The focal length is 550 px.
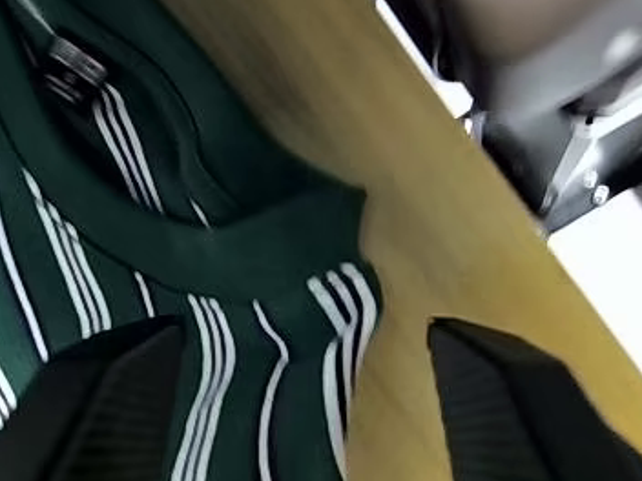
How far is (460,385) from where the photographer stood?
0.284 feet

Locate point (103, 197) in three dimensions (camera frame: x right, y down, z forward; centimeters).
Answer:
(-5.4, -1.1, 13.4)

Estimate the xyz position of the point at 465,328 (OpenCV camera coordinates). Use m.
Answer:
(0.025, 0.015, 0.096)

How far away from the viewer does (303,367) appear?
0.123 metres

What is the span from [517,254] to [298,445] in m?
0.068

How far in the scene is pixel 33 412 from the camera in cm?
6.2

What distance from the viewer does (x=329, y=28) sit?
14.9 cm

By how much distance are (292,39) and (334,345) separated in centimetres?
8.3

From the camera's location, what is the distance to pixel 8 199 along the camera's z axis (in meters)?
0.135

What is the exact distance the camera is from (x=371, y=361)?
133 millimetres

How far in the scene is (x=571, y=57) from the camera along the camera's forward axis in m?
0.141

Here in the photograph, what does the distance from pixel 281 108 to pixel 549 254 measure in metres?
0.077

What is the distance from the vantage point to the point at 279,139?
0.491 feet

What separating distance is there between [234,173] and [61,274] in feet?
0.164

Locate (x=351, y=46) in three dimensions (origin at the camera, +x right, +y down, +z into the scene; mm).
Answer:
(7, -50, 147)

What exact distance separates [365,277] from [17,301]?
0.088 m

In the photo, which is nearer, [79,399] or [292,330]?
[79,399]

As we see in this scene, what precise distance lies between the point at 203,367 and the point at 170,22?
92 millimetres

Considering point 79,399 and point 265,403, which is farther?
point 265,403

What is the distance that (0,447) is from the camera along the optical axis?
5.8cm

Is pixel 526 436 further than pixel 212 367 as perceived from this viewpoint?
No
